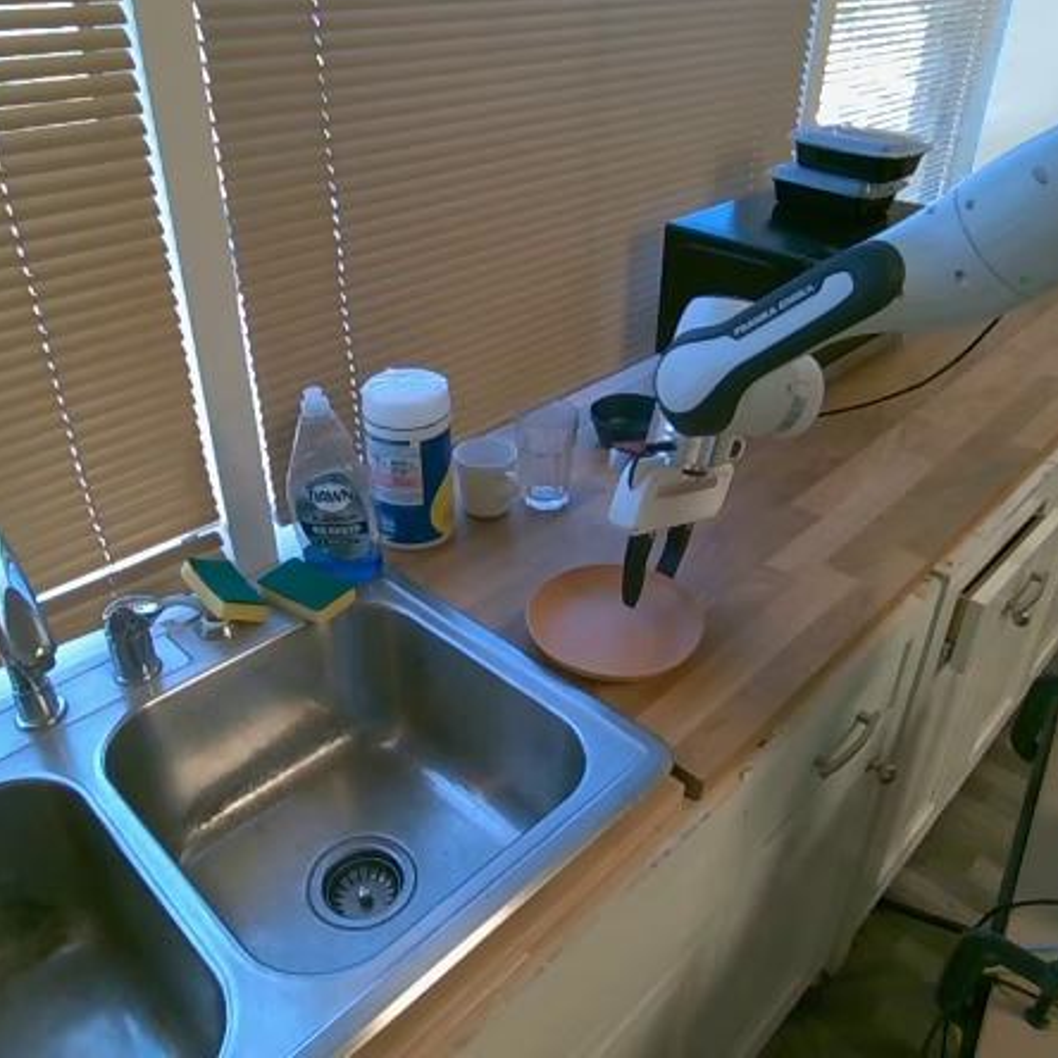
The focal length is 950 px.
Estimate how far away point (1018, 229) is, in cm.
70.2
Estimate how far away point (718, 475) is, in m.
1.10
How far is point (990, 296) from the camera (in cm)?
74.5
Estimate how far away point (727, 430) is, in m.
0.90
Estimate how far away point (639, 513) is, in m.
0.99
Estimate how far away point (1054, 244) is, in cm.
69.6
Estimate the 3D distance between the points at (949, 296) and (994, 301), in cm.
3.4
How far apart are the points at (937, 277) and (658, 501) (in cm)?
36.2
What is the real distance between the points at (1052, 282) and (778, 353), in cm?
20.7
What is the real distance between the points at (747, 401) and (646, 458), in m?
0.14
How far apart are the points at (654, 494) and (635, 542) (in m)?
0.07
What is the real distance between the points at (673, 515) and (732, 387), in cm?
23.0
